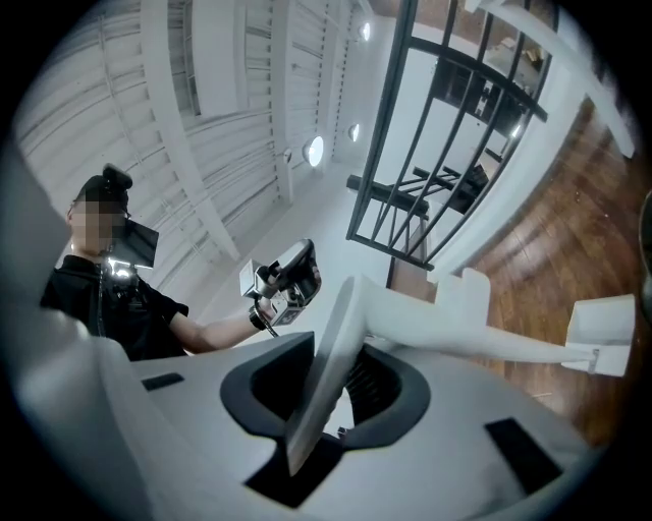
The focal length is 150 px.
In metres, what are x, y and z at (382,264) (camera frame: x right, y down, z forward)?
(1.103, 0.133, 2.936)

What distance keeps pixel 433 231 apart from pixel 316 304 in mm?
1930

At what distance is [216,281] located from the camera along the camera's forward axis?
91.45 inches

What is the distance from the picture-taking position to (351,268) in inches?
110.65

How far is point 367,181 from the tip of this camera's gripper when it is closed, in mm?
1062

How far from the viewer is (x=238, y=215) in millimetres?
2614

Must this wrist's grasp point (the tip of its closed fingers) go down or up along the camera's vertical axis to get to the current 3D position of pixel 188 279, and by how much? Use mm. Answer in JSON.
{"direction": "down", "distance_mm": 299}

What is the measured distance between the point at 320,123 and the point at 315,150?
2.37 metres

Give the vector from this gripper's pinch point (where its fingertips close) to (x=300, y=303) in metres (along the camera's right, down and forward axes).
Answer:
(-0.051, 0.047, 0.213)

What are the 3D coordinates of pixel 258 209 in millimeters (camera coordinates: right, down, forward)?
(-1469, -1037, 3056)

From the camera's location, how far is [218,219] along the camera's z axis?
6.153 feet

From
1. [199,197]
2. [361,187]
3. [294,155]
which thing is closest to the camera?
[361,187]

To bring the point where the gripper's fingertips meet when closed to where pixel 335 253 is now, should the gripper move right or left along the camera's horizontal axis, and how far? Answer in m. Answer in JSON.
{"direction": "right", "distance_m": 0.178}

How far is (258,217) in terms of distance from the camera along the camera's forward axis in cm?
313.9

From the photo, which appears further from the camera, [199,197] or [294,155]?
[294,155]

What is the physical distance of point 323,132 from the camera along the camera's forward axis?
3715mm

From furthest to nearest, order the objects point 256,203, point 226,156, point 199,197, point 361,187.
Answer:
point 256,203, point 226,156, point 199,197, point 361,187

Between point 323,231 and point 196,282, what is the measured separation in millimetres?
2591

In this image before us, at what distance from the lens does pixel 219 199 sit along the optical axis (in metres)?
2.09

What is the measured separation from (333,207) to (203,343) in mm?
3728

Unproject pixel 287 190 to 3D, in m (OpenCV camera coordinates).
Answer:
(-0.902, -1.544, 3.335)

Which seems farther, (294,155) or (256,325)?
(294,155)

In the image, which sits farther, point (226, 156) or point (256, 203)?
point (256, 203)

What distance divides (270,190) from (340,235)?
186.8 cm

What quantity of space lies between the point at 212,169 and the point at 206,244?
1176 millimetres

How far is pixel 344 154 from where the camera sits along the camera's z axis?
16.787 ft

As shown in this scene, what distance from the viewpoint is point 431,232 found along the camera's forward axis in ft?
5.11
